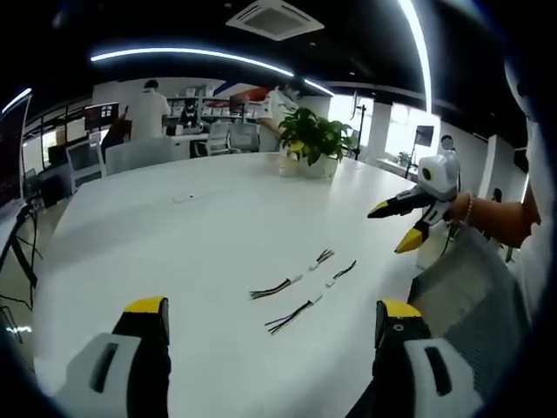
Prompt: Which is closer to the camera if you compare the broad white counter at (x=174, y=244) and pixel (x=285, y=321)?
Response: pixel (x=285, y=321)

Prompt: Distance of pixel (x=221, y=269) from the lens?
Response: 28.6 cm

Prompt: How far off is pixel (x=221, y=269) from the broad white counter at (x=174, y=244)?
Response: 12.1 cm

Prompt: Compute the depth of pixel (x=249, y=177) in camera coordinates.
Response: 75.9 cm

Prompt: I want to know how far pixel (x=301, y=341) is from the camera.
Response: 18.8 cm

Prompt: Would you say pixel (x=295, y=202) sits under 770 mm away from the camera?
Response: yes

